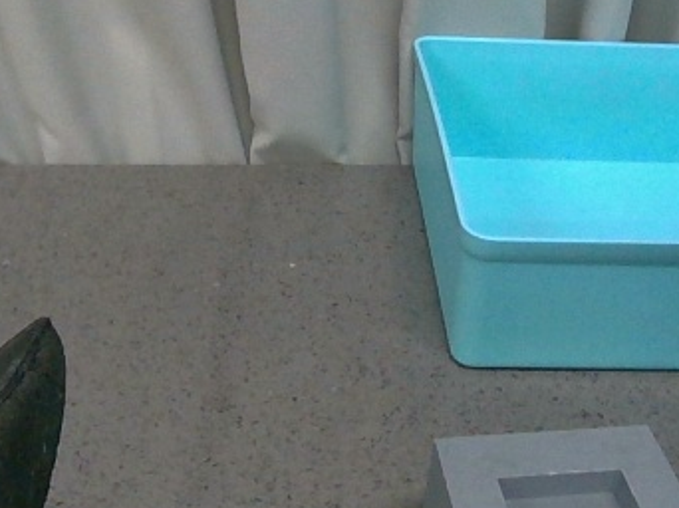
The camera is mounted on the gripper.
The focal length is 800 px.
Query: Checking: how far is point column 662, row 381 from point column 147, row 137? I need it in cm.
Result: 40
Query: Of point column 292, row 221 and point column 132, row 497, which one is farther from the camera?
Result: point column 292, row 221
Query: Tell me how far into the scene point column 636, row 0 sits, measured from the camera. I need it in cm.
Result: 59
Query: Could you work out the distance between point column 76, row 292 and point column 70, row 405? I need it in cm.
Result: 9
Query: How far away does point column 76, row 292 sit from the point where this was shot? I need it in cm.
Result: 50
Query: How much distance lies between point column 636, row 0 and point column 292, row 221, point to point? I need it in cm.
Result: 31
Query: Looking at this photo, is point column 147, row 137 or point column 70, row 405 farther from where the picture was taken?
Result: point column 147, row 137
